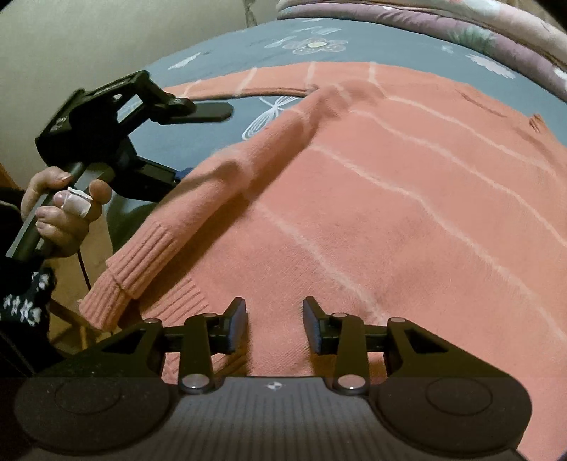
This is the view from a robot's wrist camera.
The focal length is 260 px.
Looking at this photo, what's the depth of the blue bedsheet near [227, 60], in centimetres?
Around 55.0 centimeters
Determine the distance from the blue bedsheet near [227, 60] to the salmon-pink knit sweater near [408, 220]. Measure in centimetres.
Around 62.5 centimeters
Which of the salmon-pink knit sweater near [408, 220] and point [424, 49] is at the front, depth-wise?
The salmon-pink knit sweater near [408, 220]
Work out whether point [223, 46] or point [432, 83] is the more distant one.
Point [223, 46]
